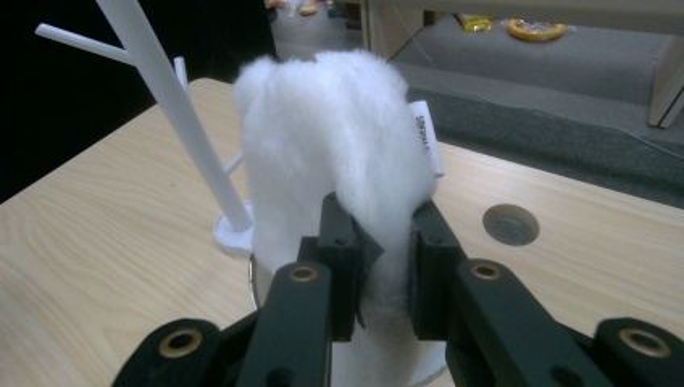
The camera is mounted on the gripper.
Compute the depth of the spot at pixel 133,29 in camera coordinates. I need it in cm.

It's 21 centimeters away.

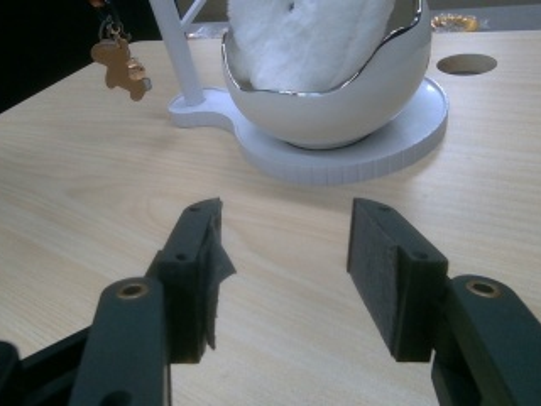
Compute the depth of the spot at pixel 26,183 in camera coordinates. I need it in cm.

It's 33 centimeters away.

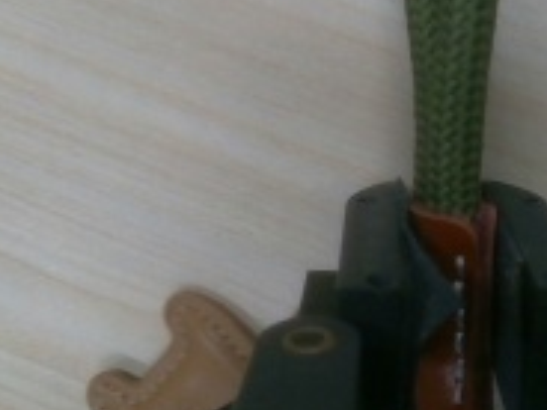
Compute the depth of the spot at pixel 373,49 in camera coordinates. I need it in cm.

It's 12 centimeters away.

